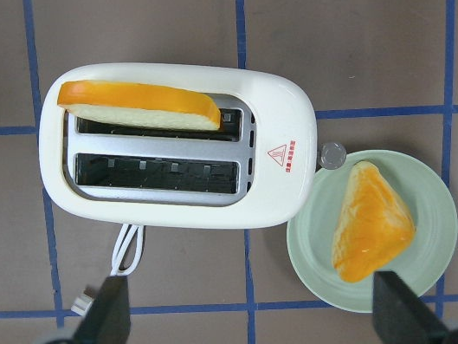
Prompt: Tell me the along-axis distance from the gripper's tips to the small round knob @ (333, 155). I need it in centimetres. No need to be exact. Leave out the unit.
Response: 18

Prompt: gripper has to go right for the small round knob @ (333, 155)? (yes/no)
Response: Yes.

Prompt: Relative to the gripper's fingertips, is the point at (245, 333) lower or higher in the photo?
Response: Lower.

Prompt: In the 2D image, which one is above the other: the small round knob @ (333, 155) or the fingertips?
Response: The small round knob @ (333, 155).

